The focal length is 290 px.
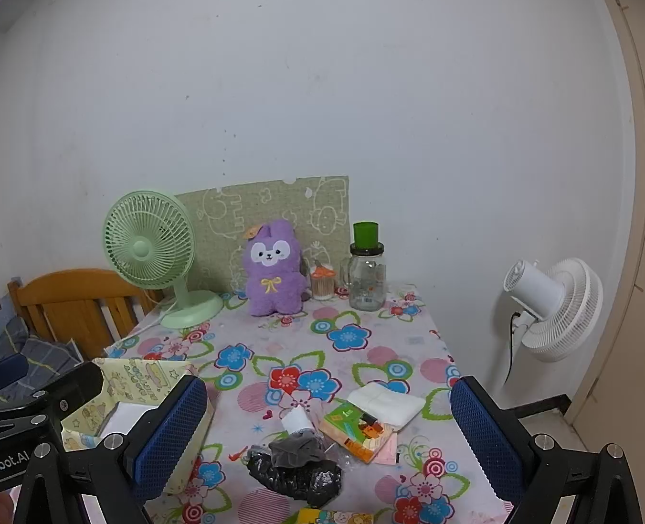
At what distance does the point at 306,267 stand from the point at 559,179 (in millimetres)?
802

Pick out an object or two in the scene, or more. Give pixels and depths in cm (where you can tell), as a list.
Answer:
- folded white cloth (385, 404): 33.2 cm
- black crinkled bag (300, 478): 24.3 cm
- colourful printed packet (362, 433): 28.0 cm
- glass jar (367, 278)
- grey cloth wad (295, 447): 25.0 cm

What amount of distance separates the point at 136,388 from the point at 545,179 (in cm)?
106.8

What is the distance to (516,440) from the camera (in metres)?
0.059

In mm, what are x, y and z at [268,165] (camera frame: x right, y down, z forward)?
(-131, -235, 679)

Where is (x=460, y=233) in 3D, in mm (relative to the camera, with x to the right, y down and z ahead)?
(364, -82, 718)

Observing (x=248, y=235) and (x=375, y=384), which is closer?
(x=375, y=384)

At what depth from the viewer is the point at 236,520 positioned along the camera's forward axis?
212mm

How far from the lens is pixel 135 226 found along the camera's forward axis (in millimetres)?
490

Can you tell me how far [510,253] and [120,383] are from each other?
37.94 inches

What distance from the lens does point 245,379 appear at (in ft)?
1.459

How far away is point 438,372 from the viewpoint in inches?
16.71

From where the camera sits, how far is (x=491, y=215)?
696 millimetres

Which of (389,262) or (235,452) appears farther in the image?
(389,262)

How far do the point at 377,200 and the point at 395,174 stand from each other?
0.078m

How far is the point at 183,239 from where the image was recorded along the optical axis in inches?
21.08

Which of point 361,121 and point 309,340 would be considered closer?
point 309,340

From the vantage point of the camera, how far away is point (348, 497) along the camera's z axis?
0.241 m
